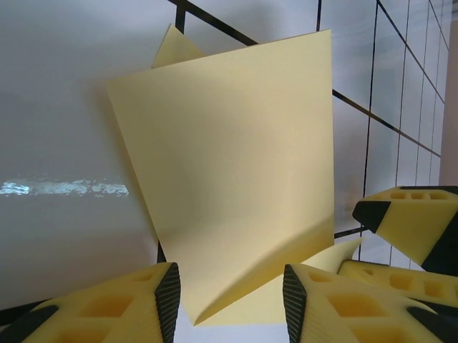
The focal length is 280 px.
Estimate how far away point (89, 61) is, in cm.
8.0
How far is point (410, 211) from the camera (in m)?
0.192
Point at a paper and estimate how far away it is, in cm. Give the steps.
Position in the image: (236, 179)
Endpoints: (218, 54), (224, 325)
Size in pixels = sqrt((224 - 218)^2 + (325 - 54)^2) = 271 px
True size ≈ 11.0 cm
Depth = focal length * true size / size in pixels = 280 * 11.0 / 271 = 11.4 cm
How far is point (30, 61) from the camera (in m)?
0.070
